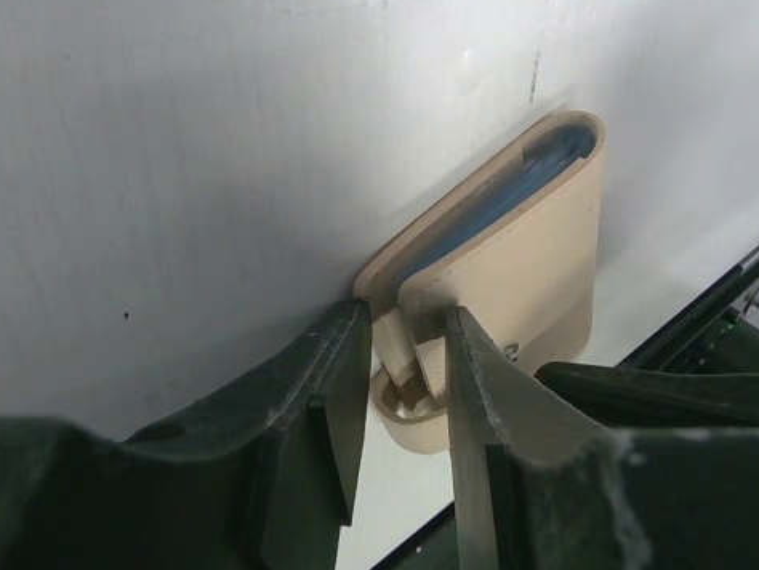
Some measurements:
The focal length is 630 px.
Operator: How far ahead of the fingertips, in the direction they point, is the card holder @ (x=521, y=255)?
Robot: About 1.6cm.
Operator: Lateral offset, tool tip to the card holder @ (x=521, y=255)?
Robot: 2.9cm right.
